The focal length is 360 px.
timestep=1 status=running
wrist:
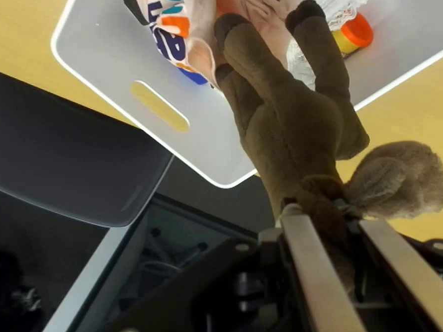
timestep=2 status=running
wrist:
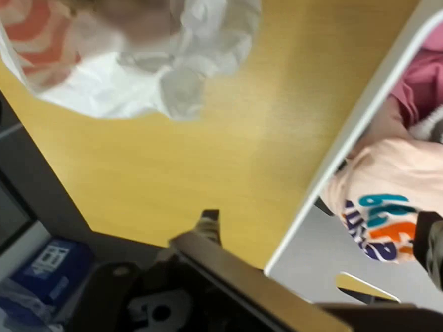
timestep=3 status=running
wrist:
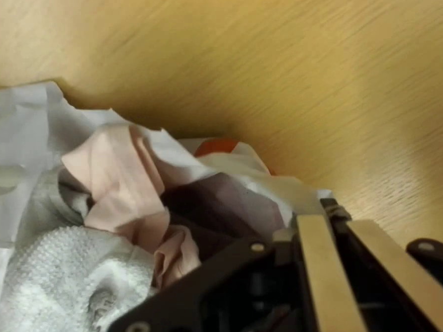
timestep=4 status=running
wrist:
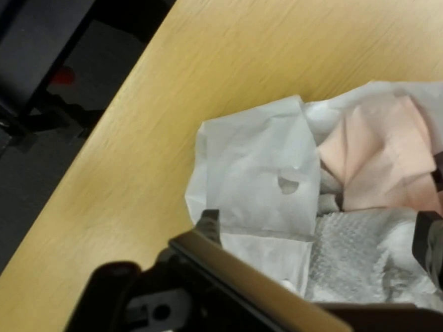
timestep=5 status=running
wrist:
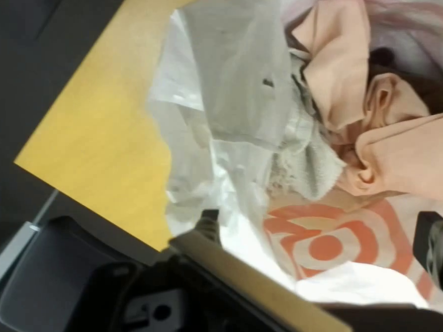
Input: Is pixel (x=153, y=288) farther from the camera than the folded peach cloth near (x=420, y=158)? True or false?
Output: False
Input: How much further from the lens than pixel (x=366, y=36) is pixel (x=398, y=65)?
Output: About 0.075 m further away.
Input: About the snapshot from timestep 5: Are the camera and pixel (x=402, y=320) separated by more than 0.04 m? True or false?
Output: True
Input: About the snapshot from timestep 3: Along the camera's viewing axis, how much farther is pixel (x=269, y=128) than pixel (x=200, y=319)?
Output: Looks like 0.188 m.
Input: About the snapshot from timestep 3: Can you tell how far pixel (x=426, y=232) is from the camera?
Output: That's 0.300 m.
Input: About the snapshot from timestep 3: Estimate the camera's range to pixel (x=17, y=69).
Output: Approximately 0.278 m.
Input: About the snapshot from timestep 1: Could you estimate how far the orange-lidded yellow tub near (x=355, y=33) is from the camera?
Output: 0.431 m or so.
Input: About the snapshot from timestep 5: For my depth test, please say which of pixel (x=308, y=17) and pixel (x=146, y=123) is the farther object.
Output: Pixel (x=146, y=123), I'd say.
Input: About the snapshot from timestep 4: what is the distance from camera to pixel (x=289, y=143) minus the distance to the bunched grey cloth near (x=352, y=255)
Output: About 0.037 m further away.
